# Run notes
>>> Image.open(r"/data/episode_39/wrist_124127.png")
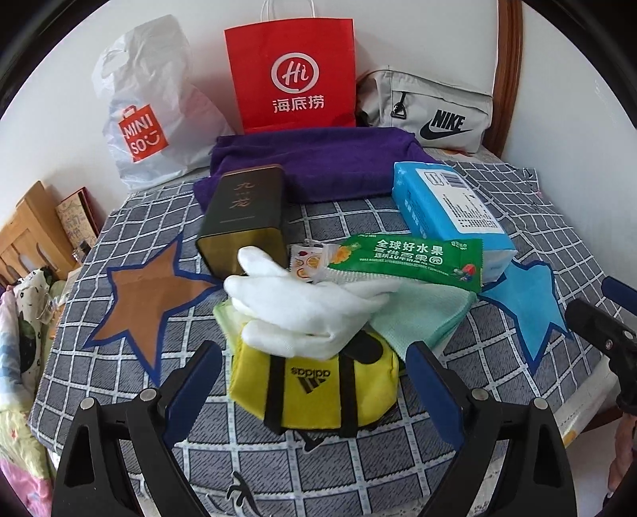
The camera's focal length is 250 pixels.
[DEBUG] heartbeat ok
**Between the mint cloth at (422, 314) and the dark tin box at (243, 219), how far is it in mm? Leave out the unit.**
160

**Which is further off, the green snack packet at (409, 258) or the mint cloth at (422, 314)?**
green snack packet

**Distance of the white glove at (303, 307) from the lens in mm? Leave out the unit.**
128

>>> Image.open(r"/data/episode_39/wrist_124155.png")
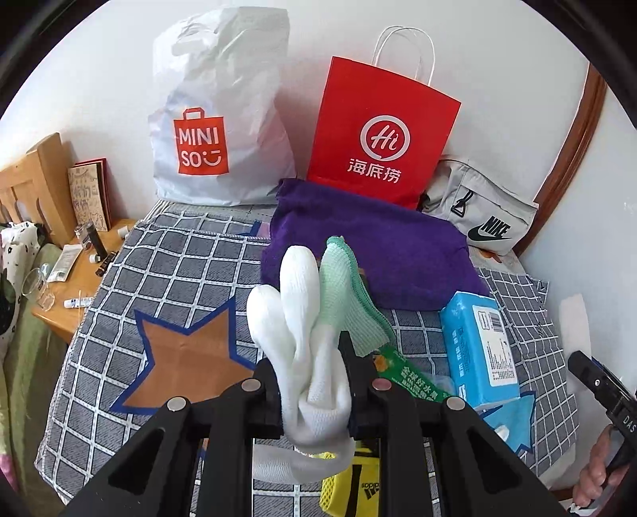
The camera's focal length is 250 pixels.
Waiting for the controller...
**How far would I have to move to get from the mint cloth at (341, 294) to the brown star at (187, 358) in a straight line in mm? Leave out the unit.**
198

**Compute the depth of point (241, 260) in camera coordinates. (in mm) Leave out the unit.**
322

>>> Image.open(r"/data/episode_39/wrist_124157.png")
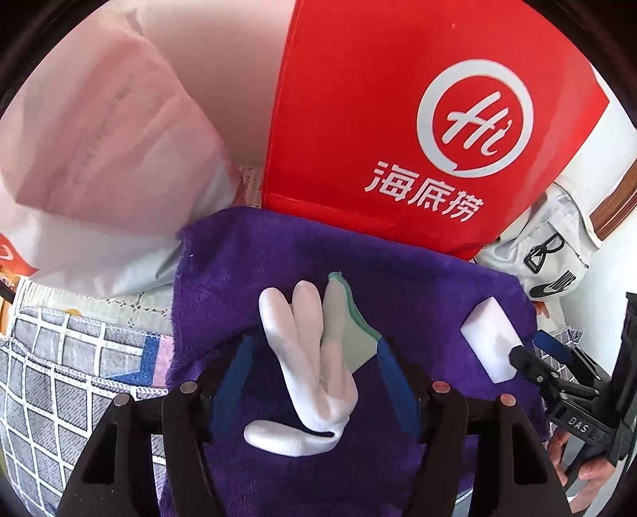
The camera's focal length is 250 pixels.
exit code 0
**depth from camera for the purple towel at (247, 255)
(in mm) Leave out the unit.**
157

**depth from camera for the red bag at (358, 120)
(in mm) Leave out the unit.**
110

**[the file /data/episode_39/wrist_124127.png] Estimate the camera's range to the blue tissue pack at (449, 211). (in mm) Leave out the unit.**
206

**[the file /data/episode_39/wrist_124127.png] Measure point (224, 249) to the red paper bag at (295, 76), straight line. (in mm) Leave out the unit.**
363

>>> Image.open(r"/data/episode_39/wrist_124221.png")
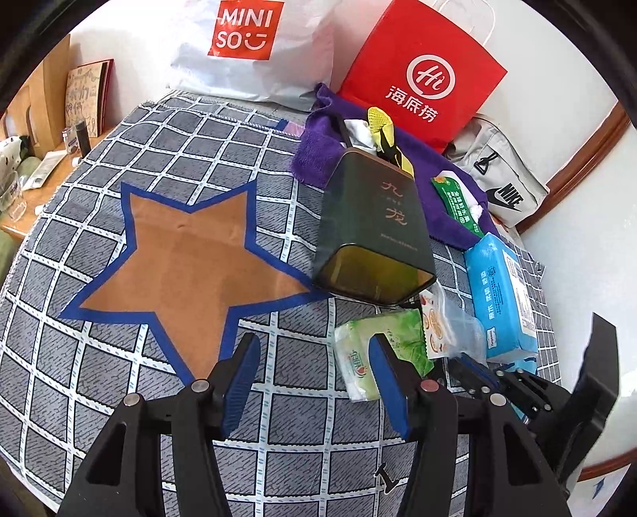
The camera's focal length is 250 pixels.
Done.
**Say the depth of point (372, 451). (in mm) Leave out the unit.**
141

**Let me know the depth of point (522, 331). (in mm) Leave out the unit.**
195

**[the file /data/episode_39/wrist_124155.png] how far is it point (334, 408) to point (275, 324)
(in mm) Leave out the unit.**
37

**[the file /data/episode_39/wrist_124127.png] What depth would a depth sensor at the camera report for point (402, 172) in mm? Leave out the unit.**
256

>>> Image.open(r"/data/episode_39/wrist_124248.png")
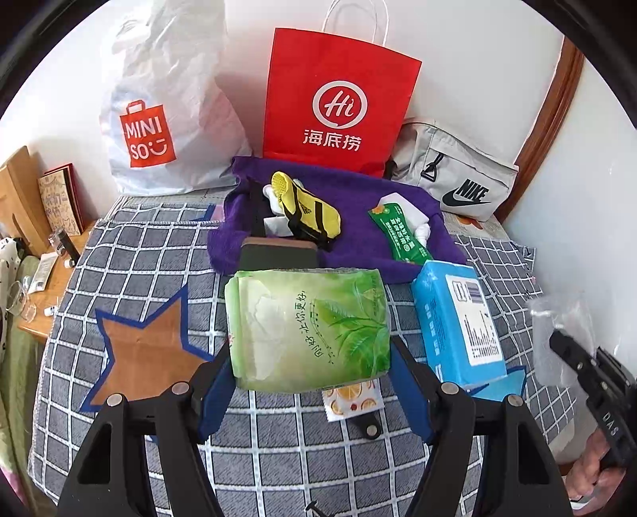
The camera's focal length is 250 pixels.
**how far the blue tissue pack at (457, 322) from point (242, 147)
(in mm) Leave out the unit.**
400

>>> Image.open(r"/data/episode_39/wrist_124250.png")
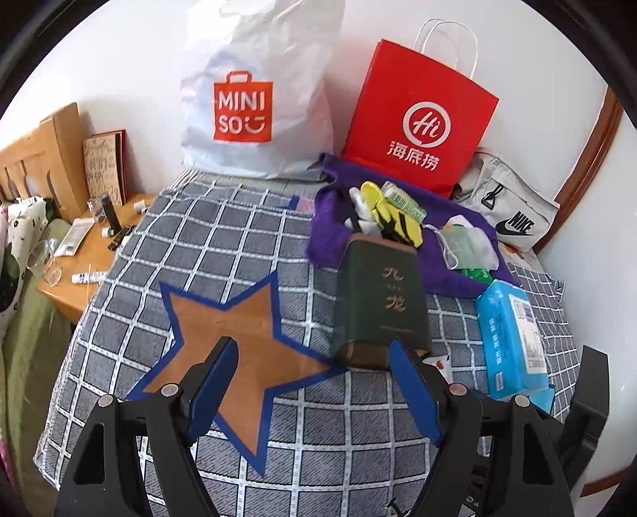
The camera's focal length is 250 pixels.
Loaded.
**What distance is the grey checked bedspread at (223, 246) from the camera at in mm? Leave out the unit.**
275

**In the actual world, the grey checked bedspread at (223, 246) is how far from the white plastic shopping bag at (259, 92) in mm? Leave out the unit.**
198

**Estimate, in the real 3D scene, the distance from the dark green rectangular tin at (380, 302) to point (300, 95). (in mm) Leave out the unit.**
255

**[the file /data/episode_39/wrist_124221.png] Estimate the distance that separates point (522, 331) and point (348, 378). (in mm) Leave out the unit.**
216

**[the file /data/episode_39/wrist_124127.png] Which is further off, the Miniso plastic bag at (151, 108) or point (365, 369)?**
Miniso plastic bag at (151, 108)

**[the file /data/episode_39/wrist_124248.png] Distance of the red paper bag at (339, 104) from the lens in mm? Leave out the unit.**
308

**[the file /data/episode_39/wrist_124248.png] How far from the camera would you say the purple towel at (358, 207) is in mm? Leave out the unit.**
399

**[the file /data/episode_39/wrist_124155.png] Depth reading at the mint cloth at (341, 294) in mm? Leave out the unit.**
118

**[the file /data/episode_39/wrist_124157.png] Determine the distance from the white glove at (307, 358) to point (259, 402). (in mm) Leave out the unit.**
44

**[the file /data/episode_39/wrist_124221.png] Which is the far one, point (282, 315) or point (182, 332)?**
point (282, 315)

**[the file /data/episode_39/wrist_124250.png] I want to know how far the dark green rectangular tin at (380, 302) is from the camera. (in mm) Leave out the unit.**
199

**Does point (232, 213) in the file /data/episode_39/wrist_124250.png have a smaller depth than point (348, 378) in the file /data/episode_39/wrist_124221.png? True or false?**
False.

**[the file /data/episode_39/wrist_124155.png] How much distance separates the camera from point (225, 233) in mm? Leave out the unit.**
350

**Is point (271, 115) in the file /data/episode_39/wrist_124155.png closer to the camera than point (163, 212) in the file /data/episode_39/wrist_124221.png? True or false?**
False.

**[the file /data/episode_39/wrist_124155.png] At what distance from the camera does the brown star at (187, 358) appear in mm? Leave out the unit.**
223

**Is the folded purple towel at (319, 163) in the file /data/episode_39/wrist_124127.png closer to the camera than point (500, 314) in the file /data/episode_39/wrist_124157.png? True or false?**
False.

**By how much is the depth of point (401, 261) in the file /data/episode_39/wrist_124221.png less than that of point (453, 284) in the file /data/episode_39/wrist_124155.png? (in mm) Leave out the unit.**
227

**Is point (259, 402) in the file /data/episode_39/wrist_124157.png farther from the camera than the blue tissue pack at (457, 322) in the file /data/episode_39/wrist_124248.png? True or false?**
False.

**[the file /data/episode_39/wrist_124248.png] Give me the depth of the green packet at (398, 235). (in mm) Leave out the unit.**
356

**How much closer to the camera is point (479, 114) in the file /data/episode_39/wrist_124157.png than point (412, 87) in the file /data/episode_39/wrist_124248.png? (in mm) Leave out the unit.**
191

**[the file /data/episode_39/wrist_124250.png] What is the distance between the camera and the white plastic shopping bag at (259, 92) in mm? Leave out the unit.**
228

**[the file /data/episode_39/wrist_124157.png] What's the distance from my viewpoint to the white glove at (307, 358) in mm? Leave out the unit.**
119

